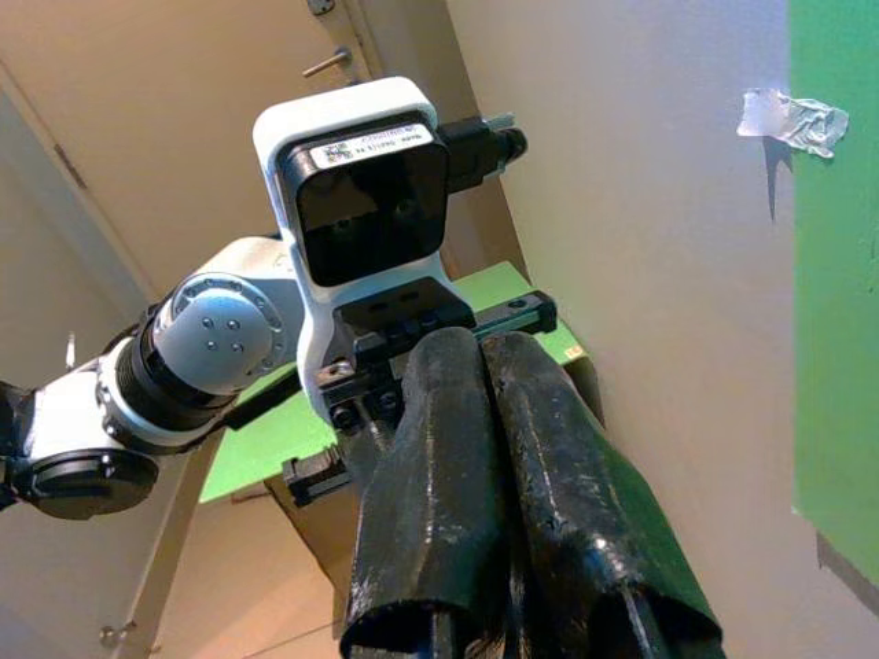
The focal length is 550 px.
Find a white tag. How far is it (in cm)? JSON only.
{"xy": [389, 140], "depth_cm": 14.8}
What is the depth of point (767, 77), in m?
0.270
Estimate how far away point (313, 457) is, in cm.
19.8
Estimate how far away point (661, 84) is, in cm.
37.2
